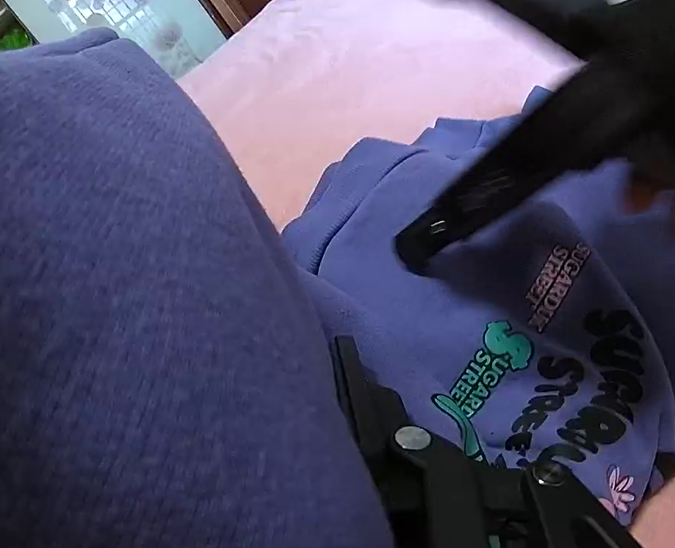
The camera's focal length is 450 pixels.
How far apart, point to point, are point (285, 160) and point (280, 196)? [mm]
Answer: around 70 mm
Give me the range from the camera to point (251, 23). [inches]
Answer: around 48.8 in
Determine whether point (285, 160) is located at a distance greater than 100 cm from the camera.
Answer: no
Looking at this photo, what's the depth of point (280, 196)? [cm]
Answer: around 44.3 cm
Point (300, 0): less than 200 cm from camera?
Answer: yes
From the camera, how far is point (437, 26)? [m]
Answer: around 0.527 m
